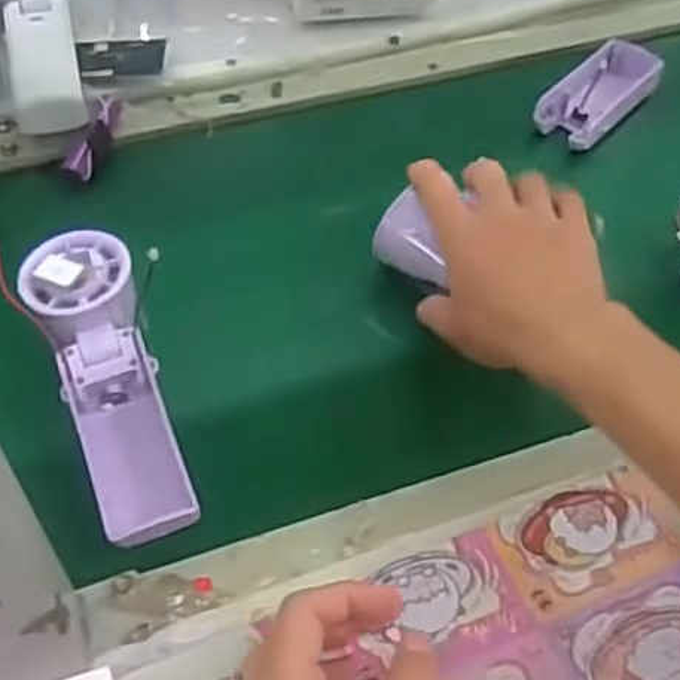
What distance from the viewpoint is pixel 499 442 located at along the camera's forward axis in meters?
0.511

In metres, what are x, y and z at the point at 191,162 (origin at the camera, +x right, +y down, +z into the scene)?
(-0.099, -0.118, 0.602)

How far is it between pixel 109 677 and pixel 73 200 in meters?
0.311

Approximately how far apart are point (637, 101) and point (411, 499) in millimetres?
367

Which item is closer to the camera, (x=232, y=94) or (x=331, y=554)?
(x=331, y=554)

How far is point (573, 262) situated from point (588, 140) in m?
0.201

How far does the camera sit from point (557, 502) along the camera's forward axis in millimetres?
456

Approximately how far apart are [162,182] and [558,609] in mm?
359

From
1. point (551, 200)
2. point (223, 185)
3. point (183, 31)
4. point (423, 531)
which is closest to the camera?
point (423, 531)

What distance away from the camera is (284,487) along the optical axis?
1.743 feet

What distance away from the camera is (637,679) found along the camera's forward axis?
1.343 ft

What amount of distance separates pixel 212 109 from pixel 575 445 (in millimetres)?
344

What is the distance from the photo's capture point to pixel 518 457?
46.7cm

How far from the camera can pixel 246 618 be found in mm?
411

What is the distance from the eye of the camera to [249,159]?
60.4 cm

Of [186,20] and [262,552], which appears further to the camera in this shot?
[186,20]

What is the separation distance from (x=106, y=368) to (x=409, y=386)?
0.180m

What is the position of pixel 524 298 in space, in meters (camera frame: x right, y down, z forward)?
(0.088, -0.020, 0.431)

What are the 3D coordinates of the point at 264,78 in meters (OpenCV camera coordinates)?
(-0.055, -0.189, 0.649)

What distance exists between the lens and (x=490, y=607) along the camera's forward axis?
0.422 metres

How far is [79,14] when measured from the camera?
2.174ft

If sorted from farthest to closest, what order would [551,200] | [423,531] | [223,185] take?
1. [223,185]
2. [551,200]
3. [423,531]
